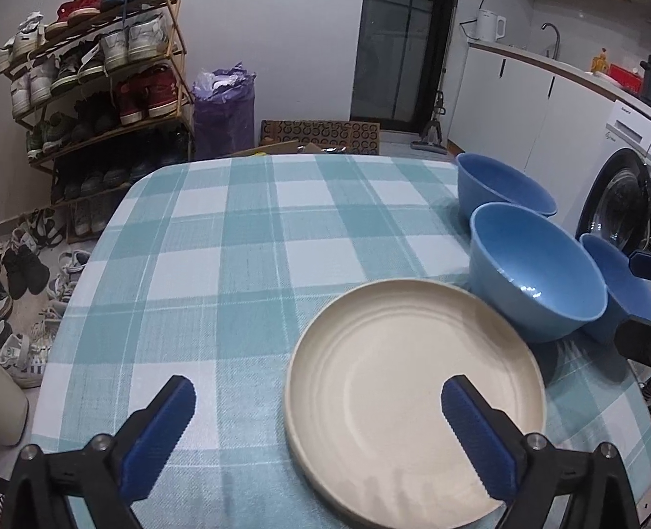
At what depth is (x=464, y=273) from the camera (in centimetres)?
33.5

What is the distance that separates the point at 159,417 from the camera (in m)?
0.074

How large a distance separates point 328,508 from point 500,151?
1867 millimetres

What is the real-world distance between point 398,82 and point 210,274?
193.6 centimetres

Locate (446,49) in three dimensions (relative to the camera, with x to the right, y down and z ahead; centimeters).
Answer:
(79.3, -143.5, 148.6)

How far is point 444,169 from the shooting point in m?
0.570

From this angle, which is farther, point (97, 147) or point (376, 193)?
point (97, 147)

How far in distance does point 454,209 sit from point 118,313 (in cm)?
47.8

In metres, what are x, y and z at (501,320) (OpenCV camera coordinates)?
(0.153, 0.045, 0.224)

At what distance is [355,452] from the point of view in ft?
0.579

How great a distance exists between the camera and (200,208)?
389 mm

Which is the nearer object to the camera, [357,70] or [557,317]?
[557,317]

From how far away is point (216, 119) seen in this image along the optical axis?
0.781m

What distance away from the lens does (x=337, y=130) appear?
115.7 centimetres

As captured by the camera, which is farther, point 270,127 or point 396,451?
point 270,127

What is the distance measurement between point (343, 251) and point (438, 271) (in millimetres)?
113

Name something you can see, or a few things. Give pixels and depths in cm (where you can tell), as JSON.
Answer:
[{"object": "shoe rack", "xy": [101, 78], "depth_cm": 60.4}, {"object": "large light-blue bowl", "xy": [537, 269], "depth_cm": 30.1}, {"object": "darker blue bowl", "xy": [502, 186], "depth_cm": 43.3}, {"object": "washing machine", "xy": [644, 196]}, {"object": "table", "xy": [243, 240], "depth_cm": 34.3}, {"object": "cream plate", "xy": [414, 406], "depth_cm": 20.5}]

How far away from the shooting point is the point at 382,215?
407mm
